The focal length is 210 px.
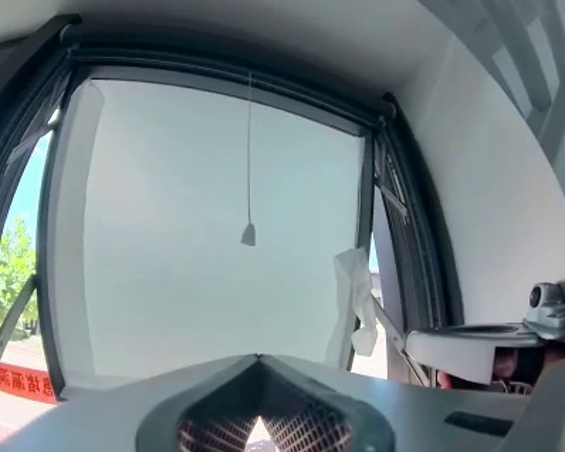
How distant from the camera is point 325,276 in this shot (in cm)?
56.7

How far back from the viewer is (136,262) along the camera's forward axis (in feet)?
1.266

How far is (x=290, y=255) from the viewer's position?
52.9 centimetres

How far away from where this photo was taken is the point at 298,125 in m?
0.563

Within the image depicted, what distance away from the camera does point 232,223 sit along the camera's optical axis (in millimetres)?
475

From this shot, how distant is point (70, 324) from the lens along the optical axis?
1.010 feet

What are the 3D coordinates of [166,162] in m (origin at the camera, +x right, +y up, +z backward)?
(-0.249, 0.142, -0.423)

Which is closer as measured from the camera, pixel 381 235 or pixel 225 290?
pixel 225 290

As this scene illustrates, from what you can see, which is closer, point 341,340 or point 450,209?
point 450,209

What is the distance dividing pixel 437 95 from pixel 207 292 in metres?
0.755

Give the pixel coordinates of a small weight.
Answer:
(247, 233)

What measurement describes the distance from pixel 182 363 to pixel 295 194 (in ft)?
1.632

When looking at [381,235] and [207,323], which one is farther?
[381,235]

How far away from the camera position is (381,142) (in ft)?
1.895

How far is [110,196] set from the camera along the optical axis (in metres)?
0.368

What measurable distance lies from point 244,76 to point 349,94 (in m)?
0.266

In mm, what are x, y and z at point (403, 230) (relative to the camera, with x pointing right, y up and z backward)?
(303, -9, -505)

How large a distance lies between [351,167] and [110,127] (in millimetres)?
635
